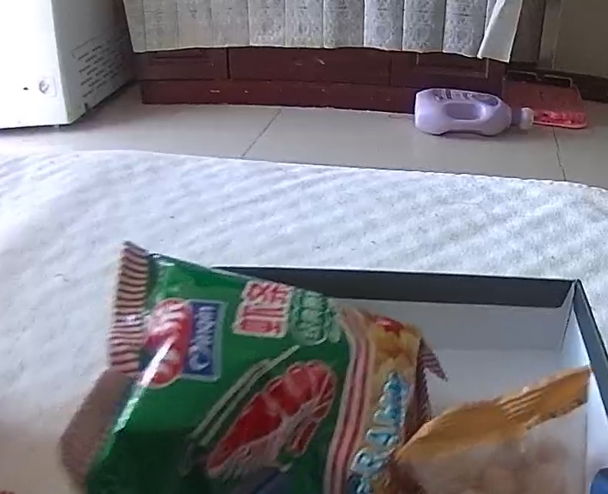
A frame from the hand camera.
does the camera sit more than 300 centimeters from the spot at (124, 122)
No.
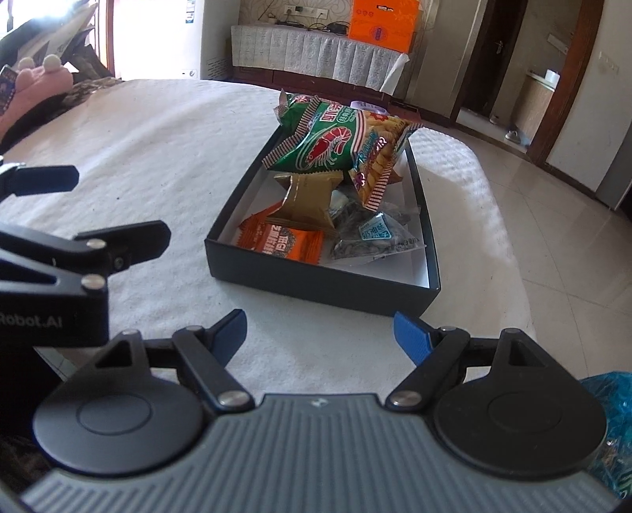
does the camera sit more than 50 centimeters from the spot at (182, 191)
No.
